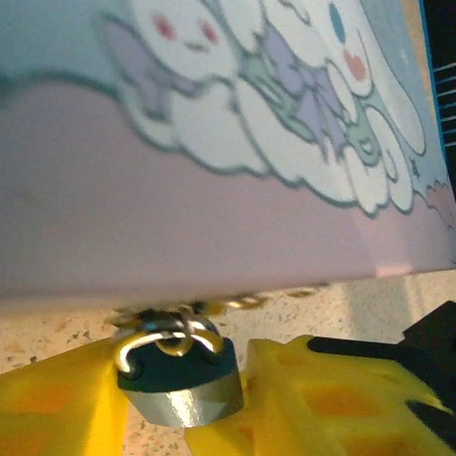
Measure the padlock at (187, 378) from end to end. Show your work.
Real span ≈ 2.6 cm
Edges: (117, 380), (239, 377)
Span in pixels = √((239 − 117)² + (380 − 377)²) = 122 px
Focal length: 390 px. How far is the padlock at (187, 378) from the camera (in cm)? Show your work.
Depth = focal length × real span ÷ span in pixels = 390 × 2.6 ÷ 122 = 8.3 cm
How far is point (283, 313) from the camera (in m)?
0.20
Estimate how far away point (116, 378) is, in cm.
8.1
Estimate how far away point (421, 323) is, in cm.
14.2
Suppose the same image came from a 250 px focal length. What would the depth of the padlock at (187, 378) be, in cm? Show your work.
Depth = focal length × real span ÷ span in pixels = 250 × 2.6 ÷ 122 = 5.3 cm
